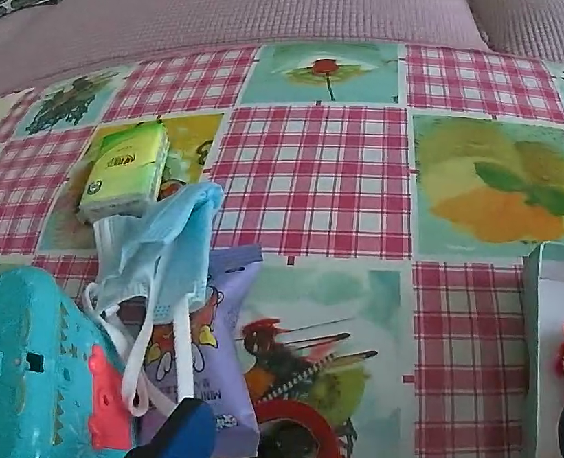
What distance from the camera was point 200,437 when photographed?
9.9 cm

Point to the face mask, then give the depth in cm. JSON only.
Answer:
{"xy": [167, 252], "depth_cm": 18.0}

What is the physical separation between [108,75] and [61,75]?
120 mm

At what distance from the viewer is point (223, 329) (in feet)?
0.559

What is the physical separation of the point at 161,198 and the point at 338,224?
4.56 inches

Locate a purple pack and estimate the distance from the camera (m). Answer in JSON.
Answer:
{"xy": [222, 355], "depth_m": 0.162}

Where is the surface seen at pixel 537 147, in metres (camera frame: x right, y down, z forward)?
(0.165, -0.059, 0.240)

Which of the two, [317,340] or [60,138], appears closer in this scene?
[317,340]

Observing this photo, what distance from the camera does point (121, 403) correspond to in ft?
0.530

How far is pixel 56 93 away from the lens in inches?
15.08

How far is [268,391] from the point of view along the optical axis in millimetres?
179

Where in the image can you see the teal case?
(2, 382)

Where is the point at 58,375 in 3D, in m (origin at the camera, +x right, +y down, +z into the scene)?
(-0.077, 0.044, 0.120)

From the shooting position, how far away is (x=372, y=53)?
12.67 inches

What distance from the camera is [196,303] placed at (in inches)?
6.56

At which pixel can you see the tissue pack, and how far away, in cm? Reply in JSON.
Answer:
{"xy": [126, 169], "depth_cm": 24.8}

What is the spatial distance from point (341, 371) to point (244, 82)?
23.5cm

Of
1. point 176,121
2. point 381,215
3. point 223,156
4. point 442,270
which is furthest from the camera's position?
point 176,121

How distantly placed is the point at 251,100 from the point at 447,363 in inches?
8.94

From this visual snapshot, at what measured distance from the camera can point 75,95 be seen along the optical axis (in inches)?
14.48

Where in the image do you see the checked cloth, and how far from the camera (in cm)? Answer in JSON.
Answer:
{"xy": [318, 156], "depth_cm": 25.9}

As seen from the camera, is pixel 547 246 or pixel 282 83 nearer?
pixel 547 246
